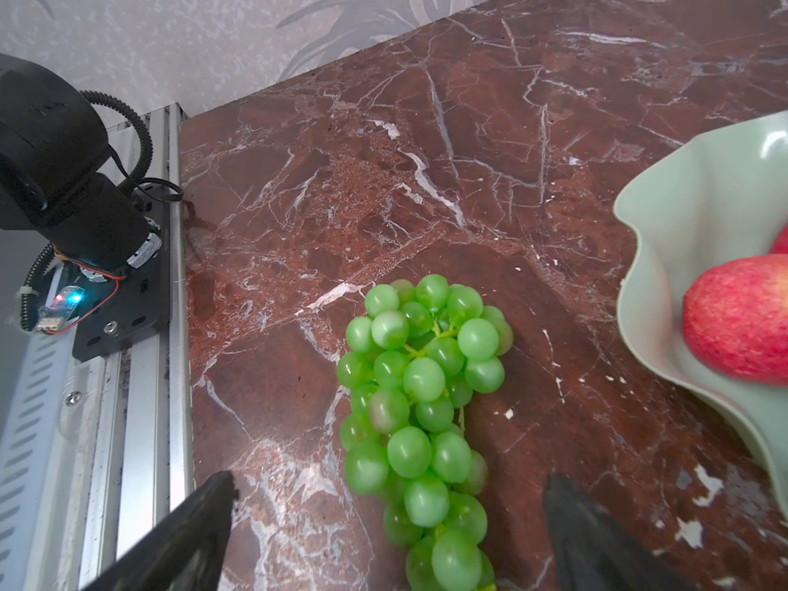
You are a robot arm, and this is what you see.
Suppose the robot wants the red apple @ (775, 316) to leave its view as fast as possible. Should it rotate the camera right or left? -> left
If the red apple swapped spots with whatever lies at the centre of the frame, would the red apple head left or right? -> left
